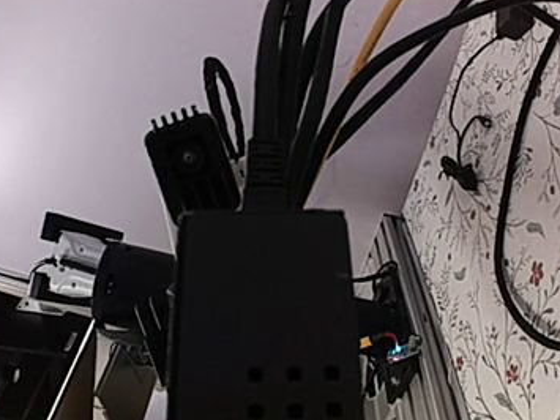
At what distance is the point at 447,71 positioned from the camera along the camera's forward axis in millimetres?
684

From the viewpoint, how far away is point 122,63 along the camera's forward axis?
71.5 cm

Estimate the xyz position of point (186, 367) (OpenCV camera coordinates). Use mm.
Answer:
(-13, 23, 75)

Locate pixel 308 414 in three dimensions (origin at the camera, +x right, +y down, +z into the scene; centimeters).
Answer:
(0.4, 2.9, 7.4)

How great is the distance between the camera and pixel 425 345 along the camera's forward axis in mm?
545

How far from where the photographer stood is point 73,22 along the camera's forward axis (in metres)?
0.687

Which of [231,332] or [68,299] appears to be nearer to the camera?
[231,332]

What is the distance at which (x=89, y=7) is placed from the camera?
0.675 meters

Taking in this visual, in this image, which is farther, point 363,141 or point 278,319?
point 363,141

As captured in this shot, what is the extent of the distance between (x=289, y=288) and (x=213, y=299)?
0.012m

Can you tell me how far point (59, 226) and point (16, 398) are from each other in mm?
5285

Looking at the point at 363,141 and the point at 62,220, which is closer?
the point at 62,220

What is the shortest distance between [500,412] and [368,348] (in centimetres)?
25.5

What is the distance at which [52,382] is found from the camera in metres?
5.013

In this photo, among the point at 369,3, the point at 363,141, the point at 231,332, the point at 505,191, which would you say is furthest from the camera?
the point at 363,141

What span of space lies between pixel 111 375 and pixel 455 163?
826 millimetres

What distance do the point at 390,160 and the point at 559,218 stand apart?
417 millimetres

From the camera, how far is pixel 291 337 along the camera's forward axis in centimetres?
7.9

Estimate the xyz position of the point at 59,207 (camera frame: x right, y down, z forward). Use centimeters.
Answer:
(-36.6, -0.3, 84.1)

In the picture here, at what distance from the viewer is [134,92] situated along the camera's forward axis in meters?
0.736

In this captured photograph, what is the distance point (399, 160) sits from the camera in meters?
0.764

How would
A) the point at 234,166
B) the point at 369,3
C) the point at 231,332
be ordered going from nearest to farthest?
the point at 231,332 → the point at 234,166 → the point at 369,3

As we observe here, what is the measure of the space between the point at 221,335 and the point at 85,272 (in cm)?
42.9
